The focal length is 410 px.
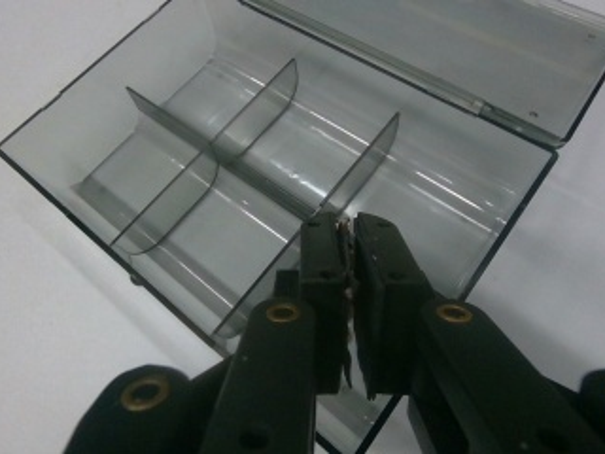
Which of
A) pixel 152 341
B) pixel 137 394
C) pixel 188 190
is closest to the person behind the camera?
pixel 137 394

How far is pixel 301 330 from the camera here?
0.068 metres

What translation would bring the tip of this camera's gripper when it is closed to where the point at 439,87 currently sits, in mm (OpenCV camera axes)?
(44, -60, 46)

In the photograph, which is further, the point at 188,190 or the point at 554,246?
the point at 188,190

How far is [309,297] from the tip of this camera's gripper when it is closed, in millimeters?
35

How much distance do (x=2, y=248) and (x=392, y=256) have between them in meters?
0.204

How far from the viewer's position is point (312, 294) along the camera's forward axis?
0.079 meters

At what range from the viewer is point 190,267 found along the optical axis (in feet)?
0.613

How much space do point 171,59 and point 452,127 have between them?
0.147 meters

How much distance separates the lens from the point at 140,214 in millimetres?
196

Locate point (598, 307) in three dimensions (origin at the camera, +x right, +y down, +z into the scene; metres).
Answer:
(0.117, 0.032, 0.161)

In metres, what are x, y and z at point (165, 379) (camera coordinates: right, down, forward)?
(-0.020, 0.022, 0.060)

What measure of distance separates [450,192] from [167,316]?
0.138 meters

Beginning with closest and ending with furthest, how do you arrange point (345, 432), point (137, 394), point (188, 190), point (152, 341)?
point (137, 394), point (345, 432), point (152, 341), point (188, 190)

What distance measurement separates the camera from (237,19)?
22.0 cm

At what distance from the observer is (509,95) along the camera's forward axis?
20.3 cm

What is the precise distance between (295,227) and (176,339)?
71mm

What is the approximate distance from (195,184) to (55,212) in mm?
74

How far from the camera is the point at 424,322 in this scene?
0.069m

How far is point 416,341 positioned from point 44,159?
18.6cm

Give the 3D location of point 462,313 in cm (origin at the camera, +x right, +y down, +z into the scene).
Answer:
(2.8, 1.5, 7.1)

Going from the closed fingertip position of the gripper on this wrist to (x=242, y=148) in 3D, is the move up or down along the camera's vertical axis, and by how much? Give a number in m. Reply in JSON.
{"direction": "up", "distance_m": 0.046}

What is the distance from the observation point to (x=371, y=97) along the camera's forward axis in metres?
0.211

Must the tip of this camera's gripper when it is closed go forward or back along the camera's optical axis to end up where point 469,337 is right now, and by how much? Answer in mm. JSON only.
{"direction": "back", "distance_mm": 48}

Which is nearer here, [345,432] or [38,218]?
[345,432]

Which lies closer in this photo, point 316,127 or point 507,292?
point 507,292

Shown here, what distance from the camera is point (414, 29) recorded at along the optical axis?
0.228 m
